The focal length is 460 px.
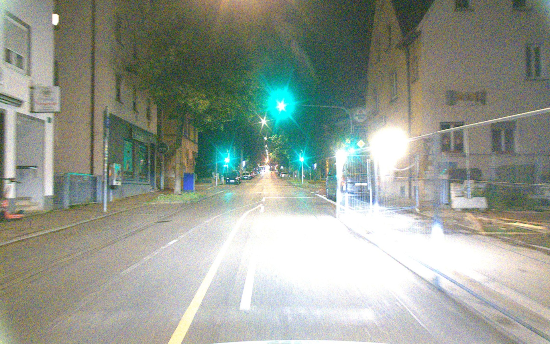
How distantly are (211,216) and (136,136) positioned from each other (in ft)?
41.3

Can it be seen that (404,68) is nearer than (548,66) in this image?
No

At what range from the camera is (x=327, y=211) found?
17486mm

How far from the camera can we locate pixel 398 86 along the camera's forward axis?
2479cm

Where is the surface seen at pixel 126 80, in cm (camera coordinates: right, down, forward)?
(-853, -468, 2578)

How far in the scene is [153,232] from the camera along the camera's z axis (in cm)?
1239

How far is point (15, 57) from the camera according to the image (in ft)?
48.4

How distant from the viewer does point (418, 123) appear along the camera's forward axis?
21.6 metres

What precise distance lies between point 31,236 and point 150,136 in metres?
20.3

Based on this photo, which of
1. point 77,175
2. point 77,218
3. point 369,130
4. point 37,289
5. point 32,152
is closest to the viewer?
point 37,289

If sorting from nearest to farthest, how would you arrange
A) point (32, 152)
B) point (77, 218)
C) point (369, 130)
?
point (77, 218) → point (32, 152) → point (369, 130)

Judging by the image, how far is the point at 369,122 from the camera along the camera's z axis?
105 feet

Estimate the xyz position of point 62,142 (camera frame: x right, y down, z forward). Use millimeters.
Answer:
(-10434, -1219, 22209)

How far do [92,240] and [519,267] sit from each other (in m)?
9.35

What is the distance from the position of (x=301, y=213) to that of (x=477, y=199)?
6178mm

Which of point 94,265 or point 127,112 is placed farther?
point 127,112

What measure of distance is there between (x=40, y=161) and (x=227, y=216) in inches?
270

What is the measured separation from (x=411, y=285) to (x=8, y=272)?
639cm

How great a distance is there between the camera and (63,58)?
22396 millimetres

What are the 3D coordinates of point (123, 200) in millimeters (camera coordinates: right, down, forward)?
(-8128, 1555, 24089)

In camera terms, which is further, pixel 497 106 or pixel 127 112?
pixel 127 112

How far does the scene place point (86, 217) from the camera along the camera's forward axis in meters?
15.8

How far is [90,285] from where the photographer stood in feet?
21.6
